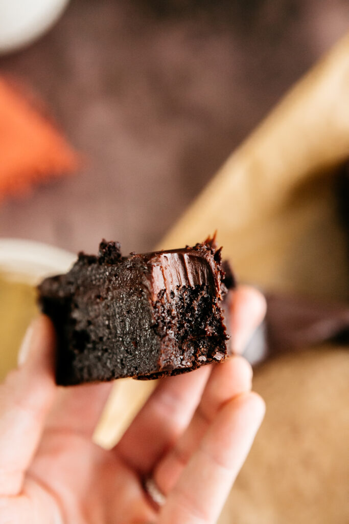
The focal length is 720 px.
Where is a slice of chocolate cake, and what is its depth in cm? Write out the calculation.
Location: (137, 313)
Edge pixels: (56, 329), (233, 284)
Size in the image = √((233 − 56)² + (329 − 284)²) = 183 px
Actual size ≈ 5.6 cm
Distance = focal length × actual size ÷ size in the image = 720 × 5.6 ÷ 183 = 22.0 cm
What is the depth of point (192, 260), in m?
0.216
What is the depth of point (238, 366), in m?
0.257
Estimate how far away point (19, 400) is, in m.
0.245
